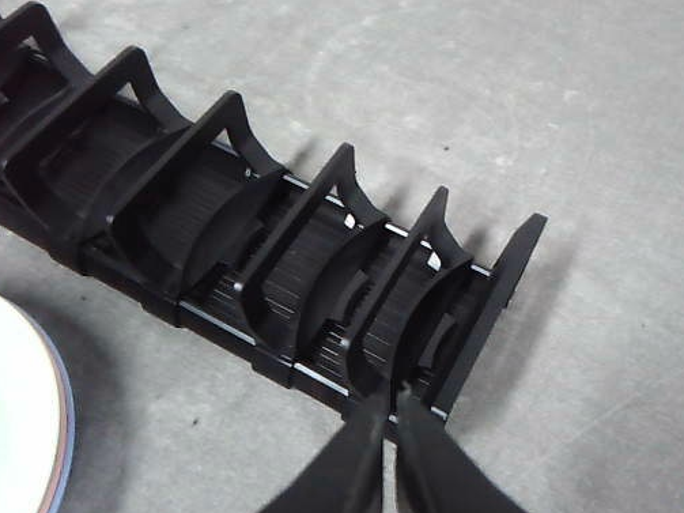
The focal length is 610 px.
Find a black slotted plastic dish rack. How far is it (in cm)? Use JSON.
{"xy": [342, 304], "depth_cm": 34.2}
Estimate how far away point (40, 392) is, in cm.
31.1
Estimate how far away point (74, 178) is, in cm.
36.1
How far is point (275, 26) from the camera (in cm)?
47.5
